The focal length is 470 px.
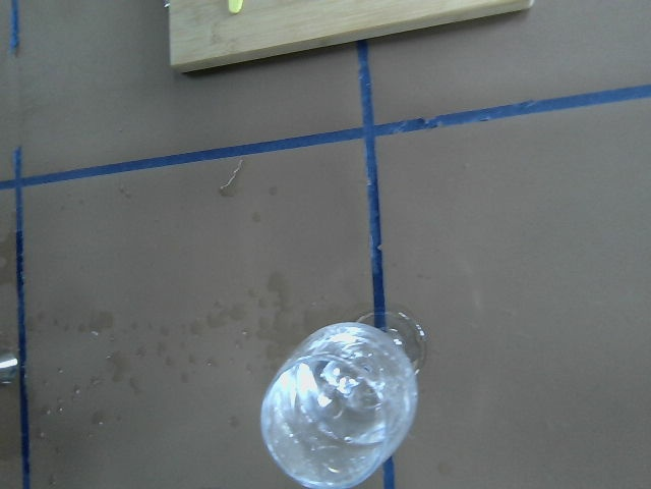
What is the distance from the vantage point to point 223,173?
1.503 ft

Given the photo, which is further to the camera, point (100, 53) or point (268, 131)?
point (100, 53)

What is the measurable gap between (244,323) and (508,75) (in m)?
0.32

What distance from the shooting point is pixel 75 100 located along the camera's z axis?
51.0 centimetres

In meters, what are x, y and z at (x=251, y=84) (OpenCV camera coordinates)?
(-0.072, -0.153, 0.453)

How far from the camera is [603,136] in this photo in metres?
0.37

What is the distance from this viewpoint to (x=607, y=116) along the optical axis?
14.50 inches

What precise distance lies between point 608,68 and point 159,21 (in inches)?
16.58

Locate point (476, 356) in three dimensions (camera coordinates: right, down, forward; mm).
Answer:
(124, 93, 389)

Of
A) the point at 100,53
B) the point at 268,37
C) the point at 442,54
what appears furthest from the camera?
the point at 100,53

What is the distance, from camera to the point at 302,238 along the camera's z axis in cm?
43.3

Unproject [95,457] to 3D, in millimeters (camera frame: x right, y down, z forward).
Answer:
(-240, 223, 486)

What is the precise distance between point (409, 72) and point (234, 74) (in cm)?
16.9

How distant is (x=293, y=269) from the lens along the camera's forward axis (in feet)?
1.43

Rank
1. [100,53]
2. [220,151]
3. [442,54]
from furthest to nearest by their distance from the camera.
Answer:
[100,53]
[220,151]
[442,54]

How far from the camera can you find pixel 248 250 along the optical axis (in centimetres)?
44.8

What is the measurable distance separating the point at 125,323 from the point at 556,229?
0.41 metres

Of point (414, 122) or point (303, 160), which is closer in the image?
point (414, 122)

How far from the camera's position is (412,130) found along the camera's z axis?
41.0 centimetres

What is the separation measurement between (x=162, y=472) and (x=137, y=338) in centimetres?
13.3

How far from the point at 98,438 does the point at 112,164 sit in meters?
0.28

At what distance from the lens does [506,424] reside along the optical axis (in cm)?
38.1
